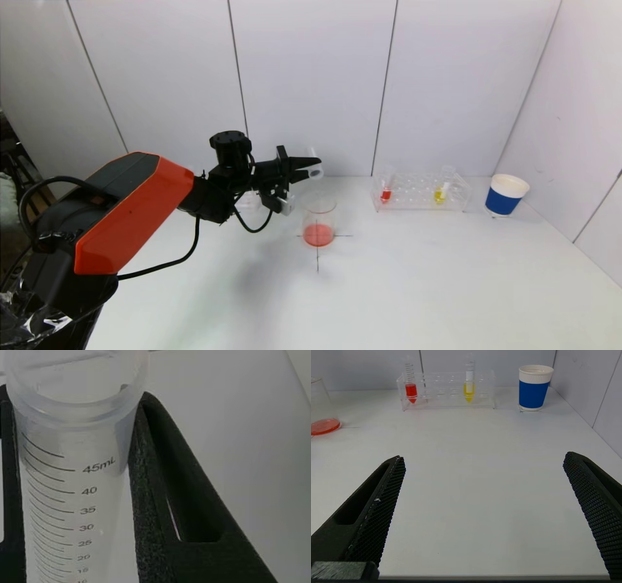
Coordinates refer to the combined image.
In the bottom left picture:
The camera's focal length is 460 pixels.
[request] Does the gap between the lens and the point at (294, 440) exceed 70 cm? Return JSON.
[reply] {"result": false}
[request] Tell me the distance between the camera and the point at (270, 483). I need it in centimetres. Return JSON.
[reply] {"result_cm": 36.2}
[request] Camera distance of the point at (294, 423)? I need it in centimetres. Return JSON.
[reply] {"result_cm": 38.4}
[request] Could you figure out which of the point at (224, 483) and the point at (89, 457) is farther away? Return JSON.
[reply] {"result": "point at (224, 483)"}
